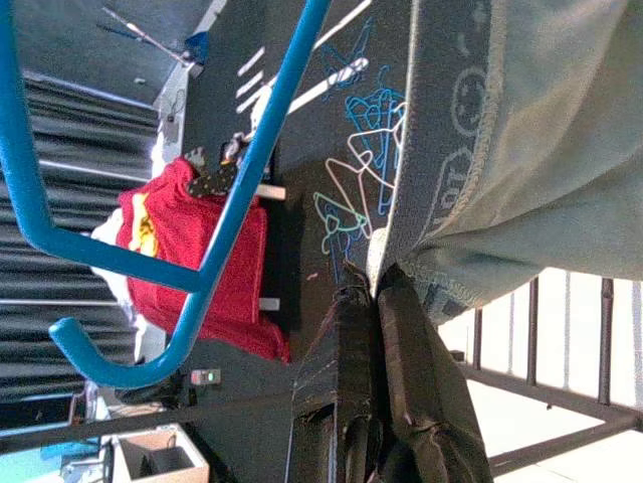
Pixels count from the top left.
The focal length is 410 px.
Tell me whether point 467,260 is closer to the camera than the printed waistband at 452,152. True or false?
False.
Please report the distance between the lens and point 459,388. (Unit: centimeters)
6.7 cm.
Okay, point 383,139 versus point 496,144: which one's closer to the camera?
Point 496,144.
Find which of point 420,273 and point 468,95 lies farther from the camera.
Point 420,273.
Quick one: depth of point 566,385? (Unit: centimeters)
74.2 cm.
